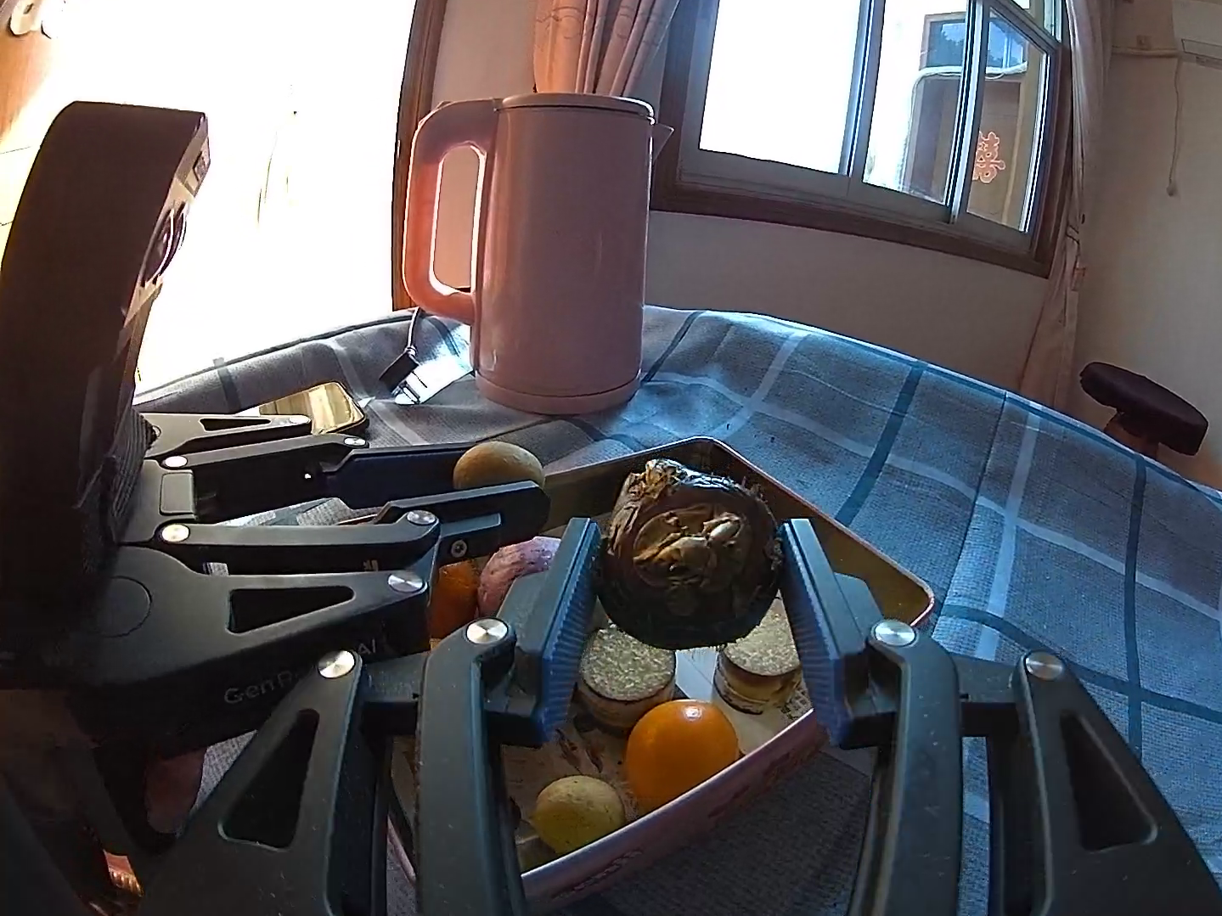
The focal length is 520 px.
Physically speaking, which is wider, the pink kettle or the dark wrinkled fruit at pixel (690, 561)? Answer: the pink kettle
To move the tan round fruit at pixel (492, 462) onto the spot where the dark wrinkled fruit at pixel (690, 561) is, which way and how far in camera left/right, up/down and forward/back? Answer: 6.0 cm to the right / 1.3 cm down / 5.2 cm back
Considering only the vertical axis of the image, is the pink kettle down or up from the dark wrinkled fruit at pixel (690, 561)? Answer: up
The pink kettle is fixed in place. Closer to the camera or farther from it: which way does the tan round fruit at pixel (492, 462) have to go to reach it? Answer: farther
